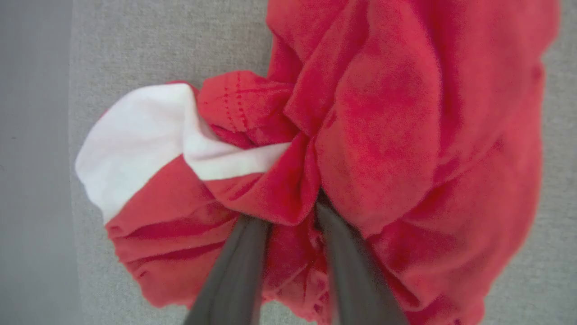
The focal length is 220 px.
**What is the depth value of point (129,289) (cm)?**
15.0 centimeters

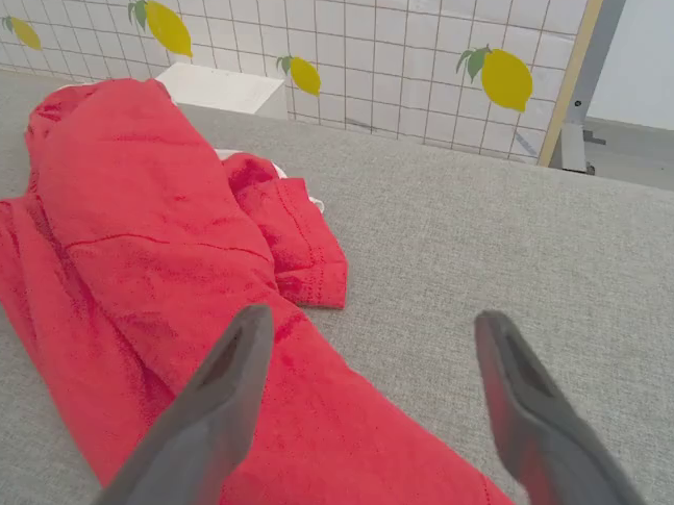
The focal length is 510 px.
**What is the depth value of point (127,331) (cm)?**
21.2 centimeters

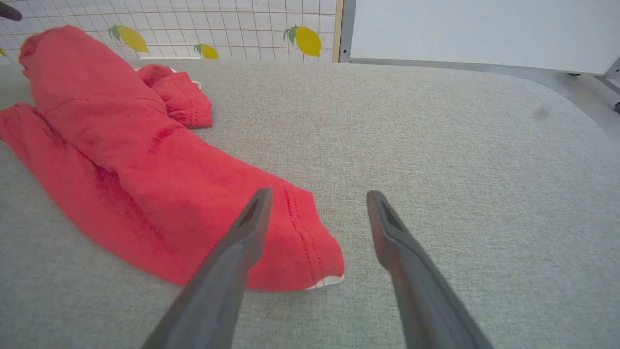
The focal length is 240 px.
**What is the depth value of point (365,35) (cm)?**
89.4 centimeters

